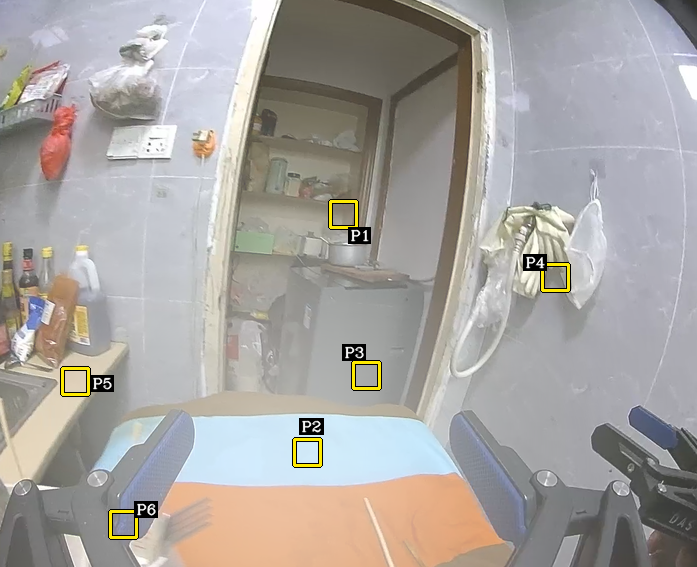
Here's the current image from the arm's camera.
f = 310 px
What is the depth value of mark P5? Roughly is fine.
415 mm.
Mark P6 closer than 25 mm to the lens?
No.
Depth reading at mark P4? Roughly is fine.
720 mm.
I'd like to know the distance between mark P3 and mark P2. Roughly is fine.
941 mm.
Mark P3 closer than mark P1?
Yes.
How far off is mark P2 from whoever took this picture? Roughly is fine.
400 mm.
